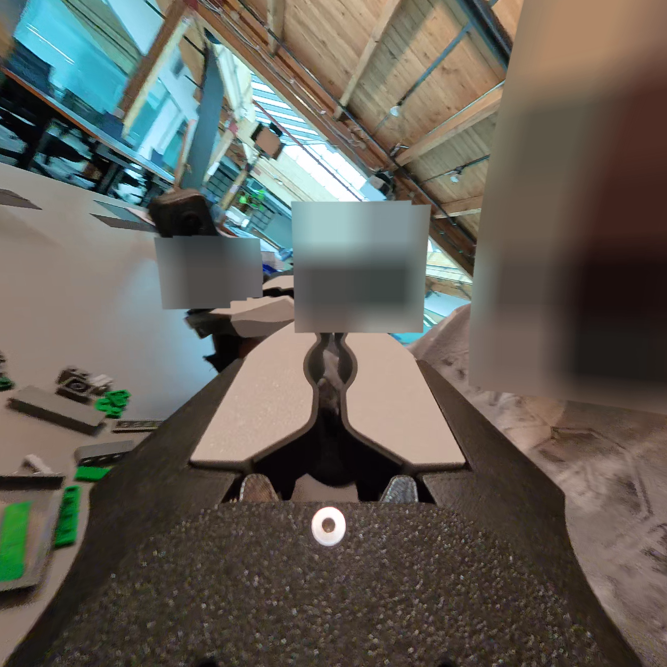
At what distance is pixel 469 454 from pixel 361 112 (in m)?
5.654

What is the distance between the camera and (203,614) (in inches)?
1.56

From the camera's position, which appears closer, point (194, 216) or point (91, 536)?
point (91, 536)

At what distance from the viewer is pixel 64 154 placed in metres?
2.584

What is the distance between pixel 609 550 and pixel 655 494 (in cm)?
4.3

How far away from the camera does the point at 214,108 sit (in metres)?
1.049

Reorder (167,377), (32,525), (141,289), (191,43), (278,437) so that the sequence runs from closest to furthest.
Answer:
(278,437) → (32,525) → (167,377) → (141,289) → (191,43)

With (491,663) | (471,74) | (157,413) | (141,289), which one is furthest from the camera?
(471,74)

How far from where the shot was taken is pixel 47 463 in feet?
0.536

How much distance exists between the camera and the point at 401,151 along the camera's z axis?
179.92 inches

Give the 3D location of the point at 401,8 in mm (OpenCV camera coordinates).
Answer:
(655, -3137, 2698)

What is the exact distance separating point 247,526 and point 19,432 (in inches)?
8.40

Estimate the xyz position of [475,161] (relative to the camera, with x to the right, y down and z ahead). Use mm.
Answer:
(1915, -2317, 3766)

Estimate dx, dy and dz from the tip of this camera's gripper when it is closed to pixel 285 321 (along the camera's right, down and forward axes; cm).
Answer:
(-2.6, 0.2, 1.6)

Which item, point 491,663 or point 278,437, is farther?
point 278,437

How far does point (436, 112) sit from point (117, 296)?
4.479 metres

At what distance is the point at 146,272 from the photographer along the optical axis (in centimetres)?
53.3

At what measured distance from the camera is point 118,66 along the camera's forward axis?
4.423 m

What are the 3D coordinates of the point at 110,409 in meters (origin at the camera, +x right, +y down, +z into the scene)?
(-0.174, 0.059, 0.218)

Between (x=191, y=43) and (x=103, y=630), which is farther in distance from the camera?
(x=191, y=43)

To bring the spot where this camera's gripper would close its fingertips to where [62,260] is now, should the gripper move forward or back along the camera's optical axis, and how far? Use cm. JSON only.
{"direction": "forward", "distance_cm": 22.8}

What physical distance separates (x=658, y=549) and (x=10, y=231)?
66.3 cm

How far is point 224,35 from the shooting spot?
13.108 ft

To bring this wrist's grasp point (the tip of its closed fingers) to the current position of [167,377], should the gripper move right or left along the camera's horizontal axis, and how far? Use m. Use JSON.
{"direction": "left", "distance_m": 0.177}

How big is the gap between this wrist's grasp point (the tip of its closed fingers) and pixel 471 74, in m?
4.010

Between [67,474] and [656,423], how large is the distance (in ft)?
1.215

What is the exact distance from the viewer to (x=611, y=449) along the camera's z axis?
189 millimetres
